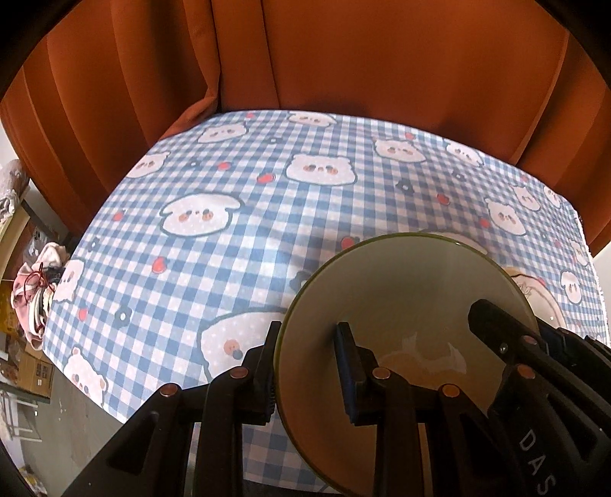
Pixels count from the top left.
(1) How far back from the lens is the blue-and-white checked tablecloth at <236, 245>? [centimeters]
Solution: 25.2
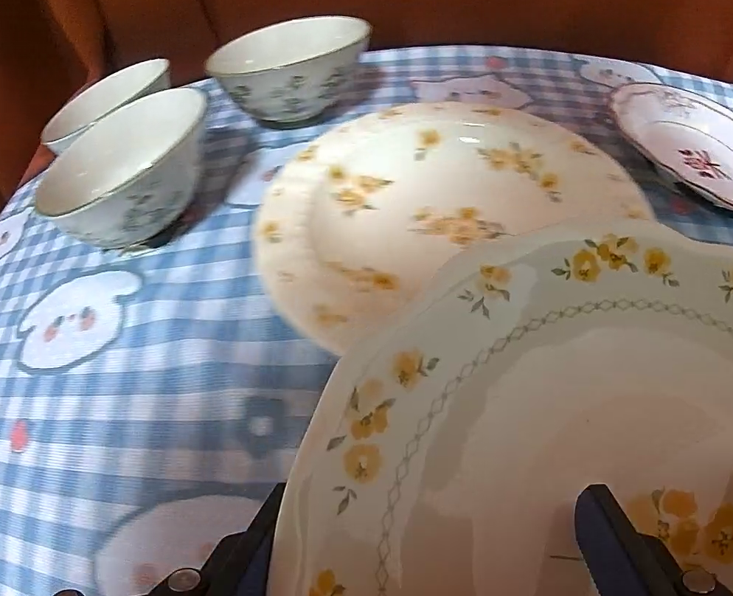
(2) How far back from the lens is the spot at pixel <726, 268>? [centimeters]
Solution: 11.9
